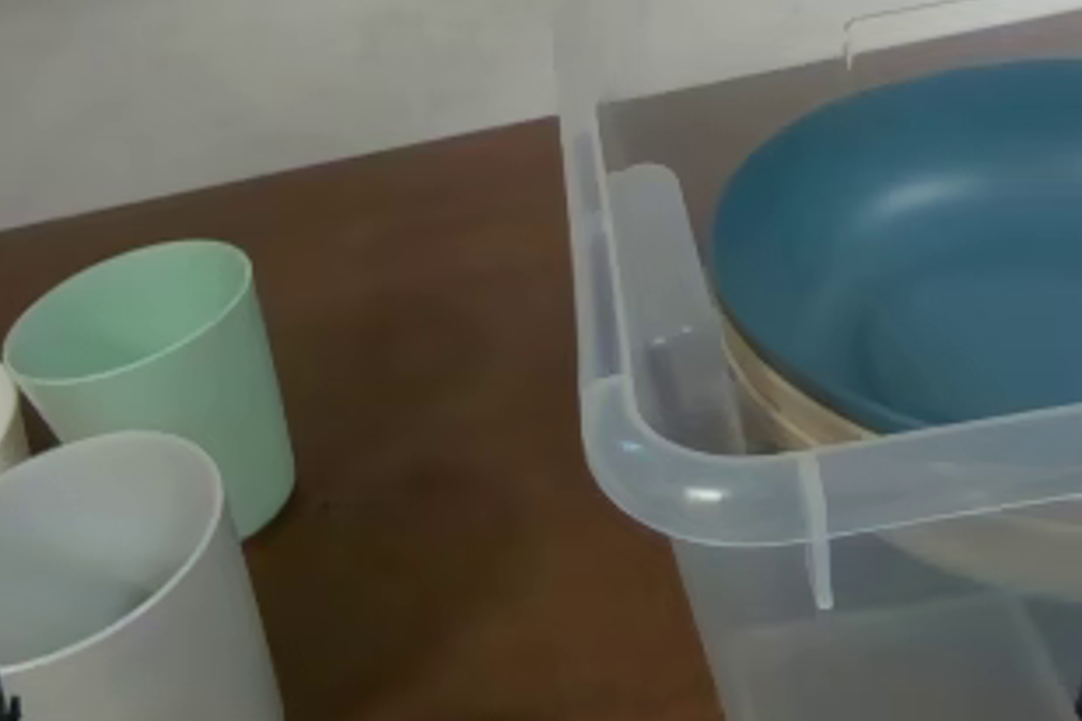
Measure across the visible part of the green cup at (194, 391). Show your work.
Actual size: about 6.6 cm
Edges: (51, 424), (273, 373)
Apparent size = sqrt((273 - 51)^2 + (424 - 373)^2) = 228 px
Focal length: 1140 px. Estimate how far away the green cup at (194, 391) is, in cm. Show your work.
Depth = focal length * actual size / apparent size = 1140 * 6.6 / 228 = 33.0 cm
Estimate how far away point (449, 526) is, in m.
0.36
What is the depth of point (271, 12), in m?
0.59
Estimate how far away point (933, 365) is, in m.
0.34
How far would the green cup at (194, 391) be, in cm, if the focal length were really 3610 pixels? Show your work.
Depth = focal length * actual size / apparent size = 3610 * 6.6 / 228 = 104.5 cm
